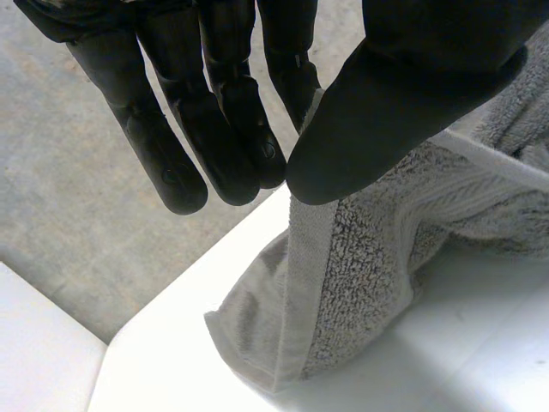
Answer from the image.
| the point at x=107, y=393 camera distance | 0.485 metres |
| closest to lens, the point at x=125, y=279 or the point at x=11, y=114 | The point at x=11, y=114 |
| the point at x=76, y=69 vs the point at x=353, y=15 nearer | The point at x=76, y=69 |
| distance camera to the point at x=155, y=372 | 0.449 metres |
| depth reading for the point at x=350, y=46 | 0.714 metres |
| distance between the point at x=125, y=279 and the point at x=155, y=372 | 0.260 metres |
